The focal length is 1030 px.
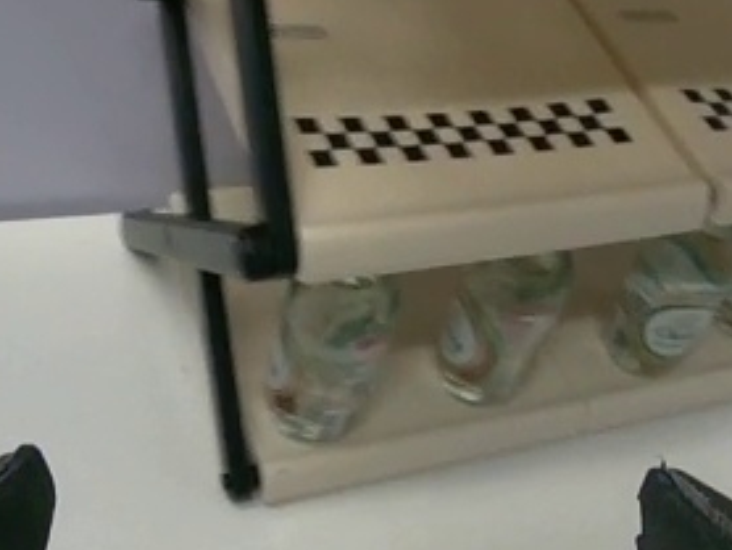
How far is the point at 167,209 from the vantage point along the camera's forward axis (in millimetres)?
786

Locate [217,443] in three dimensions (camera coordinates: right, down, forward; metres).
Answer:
(-0.094, 0.107, 0.651)

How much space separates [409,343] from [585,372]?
0.419 feet

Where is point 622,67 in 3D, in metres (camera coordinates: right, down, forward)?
(0.150, -0.121, 0.612)

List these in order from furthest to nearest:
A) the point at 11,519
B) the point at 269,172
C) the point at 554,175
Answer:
the point at 554,175 > the point at 269,172 > the point at 11,519

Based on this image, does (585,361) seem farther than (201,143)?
Yes

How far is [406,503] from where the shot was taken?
25.50 inches

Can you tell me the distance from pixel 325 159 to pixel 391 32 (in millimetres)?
119

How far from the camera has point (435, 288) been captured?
2.419ft

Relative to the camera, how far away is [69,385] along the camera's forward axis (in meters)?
0.66

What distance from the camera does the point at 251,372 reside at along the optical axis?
63.7 centimetres

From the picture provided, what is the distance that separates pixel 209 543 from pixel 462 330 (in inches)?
7.91

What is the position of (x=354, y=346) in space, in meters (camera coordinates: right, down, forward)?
(-0.006, 0.040, 0.569)

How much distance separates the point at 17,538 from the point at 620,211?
1.431ft

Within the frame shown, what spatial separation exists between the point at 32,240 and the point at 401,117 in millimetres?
322

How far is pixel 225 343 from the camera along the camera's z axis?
1.983ft

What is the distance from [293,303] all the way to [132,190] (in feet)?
0.82

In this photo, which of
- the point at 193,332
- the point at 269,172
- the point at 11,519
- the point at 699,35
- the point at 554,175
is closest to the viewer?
the point at 11,519

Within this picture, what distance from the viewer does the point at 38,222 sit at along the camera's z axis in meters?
0.74

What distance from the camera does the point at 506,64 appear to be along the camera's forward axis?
591 mm

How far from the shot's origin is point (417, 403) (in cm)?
67.0

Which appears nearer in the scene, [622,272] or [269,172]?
[269,172]

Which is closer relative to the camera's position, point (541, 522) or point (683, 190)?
point (683, 190)
